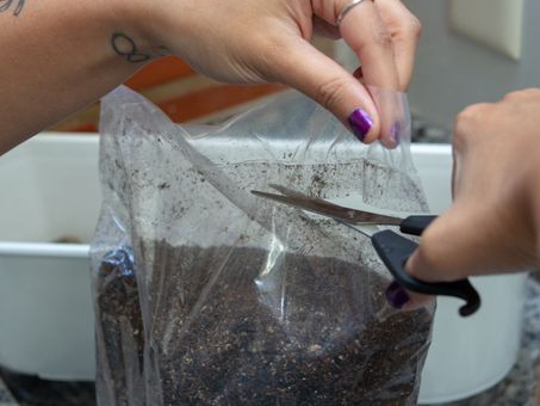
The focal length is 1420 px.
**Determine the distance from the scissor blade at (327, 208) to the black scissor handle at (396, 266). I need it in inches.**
6.6 in.

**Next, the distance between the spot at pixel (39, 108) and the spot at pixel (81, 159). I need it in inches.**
12.9 in.

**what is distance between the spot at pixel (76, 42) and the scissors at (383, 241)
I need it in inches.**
12.6 in.

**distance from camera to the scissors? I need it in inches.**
35.1 in.

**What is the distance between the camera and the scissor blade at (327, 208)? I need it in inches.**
40.0 in.

